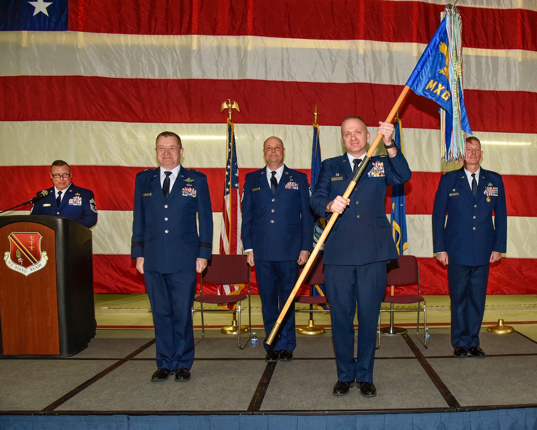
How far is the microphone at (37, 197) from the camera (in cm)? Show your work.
Edges: (27, 202), (47, 191)
Physical size across the line of sight ≈ 17.8 cm
Apparent size = √((47 - 27)² + (202 - 191)²) = 23 px
Focal length ≈ 450 px
Distance from the camera = focal length · physical size / apparent size = 450 · 17.8 / 23 = 348.3 cm
